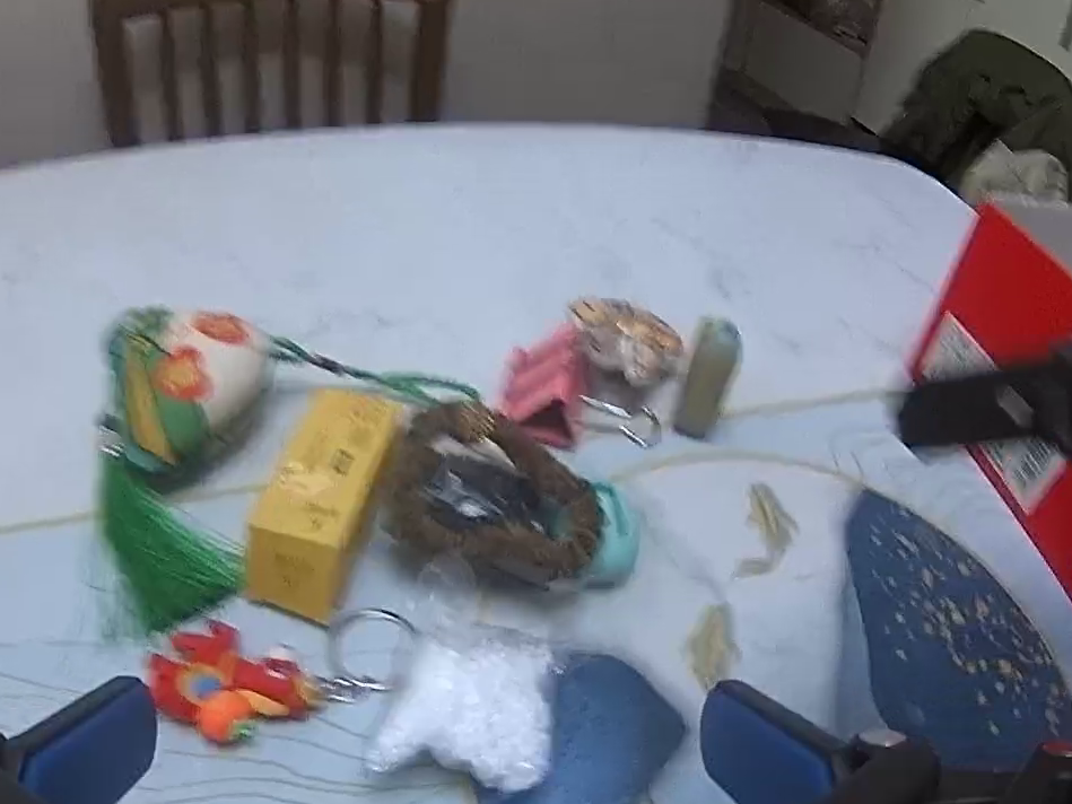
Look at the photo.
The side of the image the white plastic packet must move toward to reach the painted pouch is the left.
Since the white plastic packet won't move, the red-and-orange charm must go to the right in the image to meet it.
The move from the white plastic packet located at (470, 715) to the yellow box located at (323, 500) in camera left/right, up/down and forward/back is 4.4 centimetres to the left, 5.8 centimetres up and 3.6 centimetres forward.
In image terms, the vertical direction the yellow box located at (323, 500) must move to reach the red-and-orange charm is down.
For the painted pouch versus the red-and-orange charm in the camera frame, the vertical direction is up.
